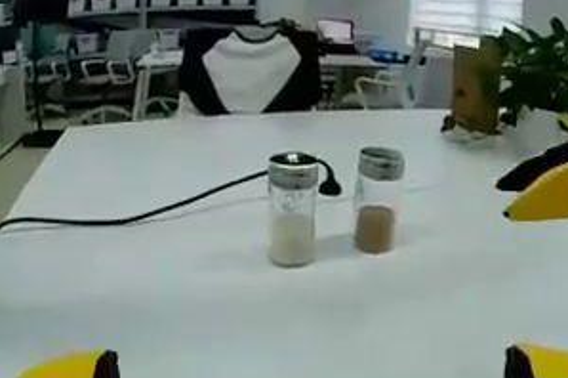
After img = np.flipud(img), which side of the potted plant is the pale jar at pixel (292,210) on, left or right? left
On the horizontal interval spanning the centers of the pale jar at pixel (292,210) and the brown jar at pixel (380,201), which end, left or right, is the brown jar at pixel (380,201) at? right
Towing the pale jar at pixel (292,210) and the potted plant away from the lens together, is the potted plant the trailing one? no
Suppose the picture is reflected across a vertical line. Would the brown jar at pixel (380,201) then sit to the right or left of the potted plant? right
If you slide a card upward over the picture from the bottom, which of the potted plant or the pale jar at pixel (292,210) disappears sooner? the pale jar
Suppose the potted plant and the pale jar at pixel (292,210) were shifted, keeping their distances from the camera, so it looked straight through both. Which would be in front, the potted plant or the pale jar at pixel (292,210)? the pale jar
